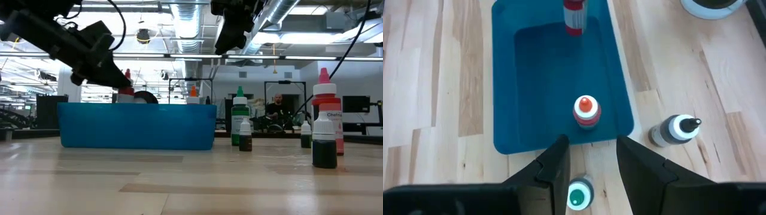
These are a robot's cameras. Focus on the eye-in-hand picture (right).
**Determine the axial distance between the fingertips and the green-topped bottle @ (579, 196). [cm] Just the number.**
6.0

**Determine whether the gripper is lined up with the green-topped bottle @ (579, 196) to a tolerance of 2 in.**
No

